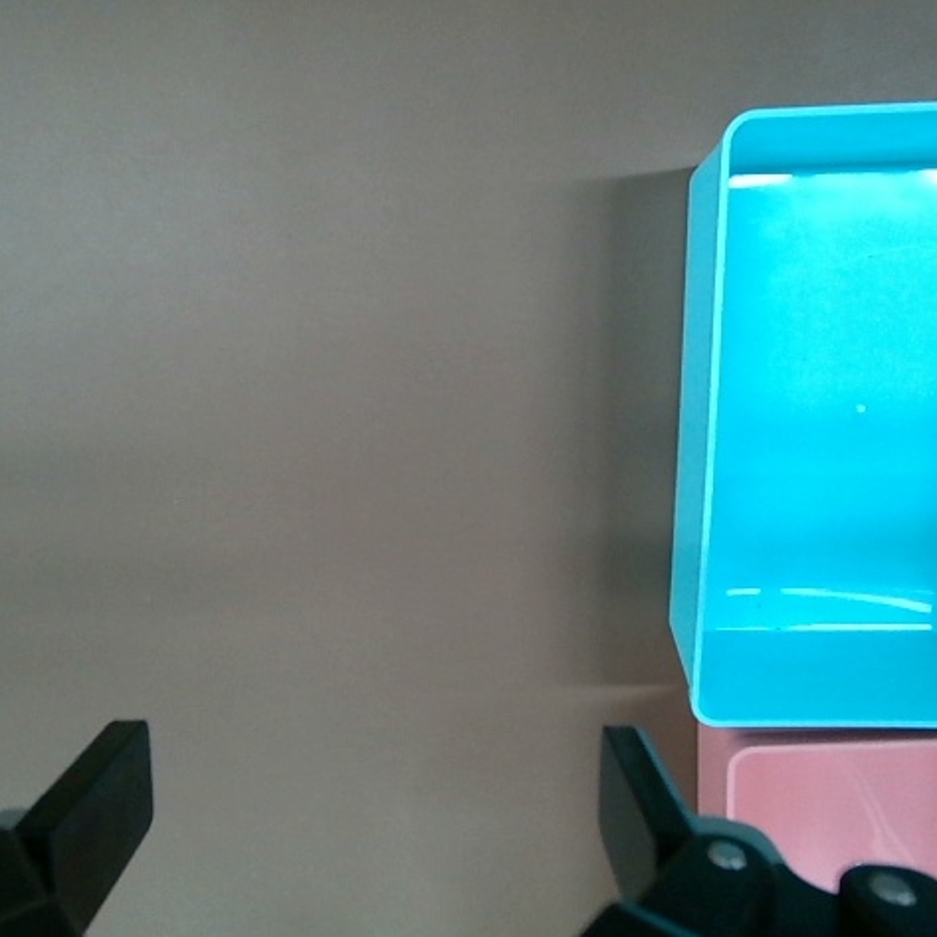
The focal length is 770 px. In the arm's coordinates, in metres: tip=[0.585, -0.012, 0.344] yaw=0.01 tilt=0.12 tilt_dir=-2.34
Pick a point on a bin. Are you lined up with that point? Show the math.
Bin: pixel (864, 482)
Where the gripper would land: (454, 452)
Offset right in the picture: about 0.261 m
Offset up in the picture: about -0.021 m
Picture right, in the arm's axes = (cos(yaw), sin(yaw)) = (cos(0.01), sin(0.01)) = (1.000, 0.010)
Picture up, in the arm's axes = (-sin(yaw), cos(yaw)) = (-0.010, 1.000)
Move = offset right * picture right + offset up * picture up = 0.261 * (1.000, 0.010) + (-0.021) * (-0.010, 1.000) = (0.261, -0.018) m
New position = tip + move = (0.585, -0.012) + (0.261, -0.018) = (0.846, -0.030) m
Distance to move = sqrt(0.261^2 + (-0.018)^2) = 0.262 m
Lined up (within 0.02 m)? 0.262 >= 0.02, so no
